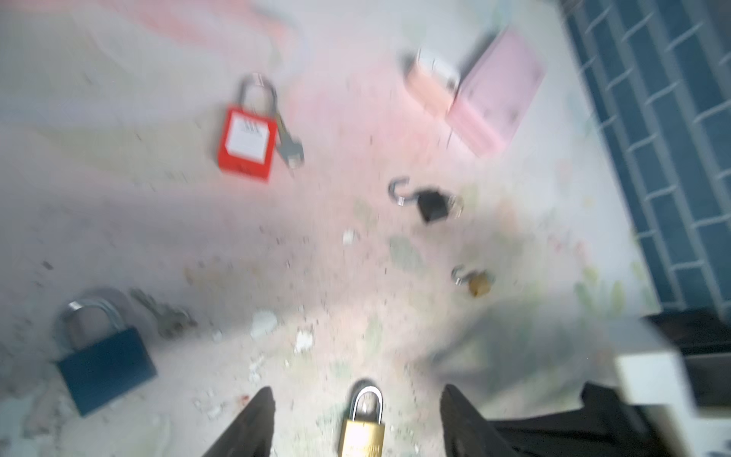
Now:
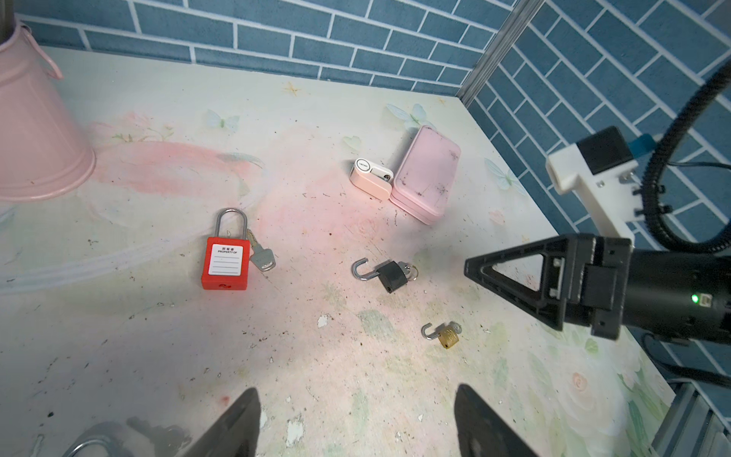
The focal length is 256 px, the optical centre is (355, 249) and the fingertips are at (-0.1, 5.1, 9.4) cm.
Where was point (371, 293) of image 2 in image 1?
[405, 219]
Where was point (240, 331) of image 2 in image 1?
[257, 226]
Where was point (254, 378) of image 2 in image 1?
[267, 279]
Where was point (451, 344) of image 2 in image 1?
[481, 293]
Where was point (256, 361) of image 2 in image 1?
[271, 263]
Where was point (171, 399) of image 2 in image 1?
[177, 280]
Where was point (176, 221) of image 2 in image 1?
[192, 80]
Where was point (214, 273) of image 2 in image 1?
[234, 152]
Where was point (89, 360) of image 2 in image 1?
[89, 218]
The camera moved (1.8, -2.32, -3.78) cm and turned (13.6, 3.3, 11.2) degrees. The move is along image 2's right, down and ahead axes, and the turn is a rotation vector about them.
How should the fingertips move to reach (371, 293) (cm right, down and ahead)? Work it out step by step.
Match in image 1: (405, 219)
Lens distortion: small, but non-square pixels can throw off triangulation
Depth by eye: about 31.2 cm
Right of the camera: about 1.9 cm
Down from the camera: about 5.1 cm
Offset = (right, down, depth) - fingertips = (1.9, 5.1, 31.2) - (-0.1, 5.1, 9.4) = (2.0, 0.0, 21.8) cm
Between the fingers? no
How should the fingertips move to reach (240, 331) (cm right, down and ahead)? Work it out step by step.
Match in image 1: (257, 226)
Lens distortion: small, but non-square pixels can throw off triangulation
Depth by eye: about 24.4 cm
Right of the camera: about -10.9 cm
Down from the camera: about 7.2 cm
Offset = (right, down, depth) - fingertips = (-10.9, 7.2, 24.4) - (-0.1, 5.1, 9.4) = (-10.8, 2.1, 15.0) cm
Between the fingers? no
